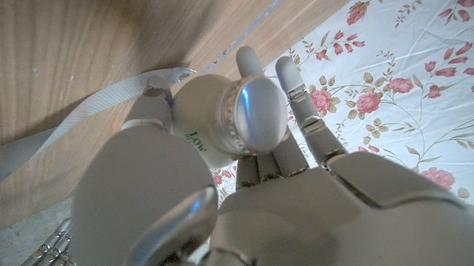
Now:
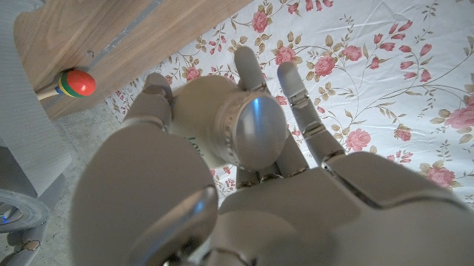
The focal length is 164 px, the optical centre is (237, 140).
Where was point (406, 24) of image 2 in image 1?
[464, 47]
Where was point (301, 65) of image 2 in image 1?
[340, 105]
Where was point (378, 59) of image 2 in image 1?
[437, 87]
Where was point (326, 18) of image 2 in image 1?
[359, 57]
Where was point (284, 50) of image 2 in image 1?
[317, 93]
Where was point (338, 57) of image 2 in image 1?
[383, 91]
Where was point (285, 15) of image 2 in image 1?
[314, 62]
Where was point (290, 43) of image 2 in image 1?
[324, 86]
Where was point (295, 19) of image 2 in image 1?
[325, 64]
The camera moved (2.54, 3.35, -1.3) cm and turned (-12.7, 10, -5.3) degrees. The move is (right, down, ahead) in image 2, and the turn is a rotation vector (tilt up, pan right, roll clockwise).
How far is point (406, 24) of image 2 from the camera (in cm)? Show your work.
Match in image 1: (464, 47)
Lens distortion: small, but non-square pixels can throw off triangulation
Depth by eye ~ 35.6 cm
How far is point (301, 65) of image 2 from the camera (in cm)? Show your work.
Match in image 1: (340, 105)
Lens distortion: small, but non-square pixels can throw off triangulation
Depth by eye ~ 46.4 cm
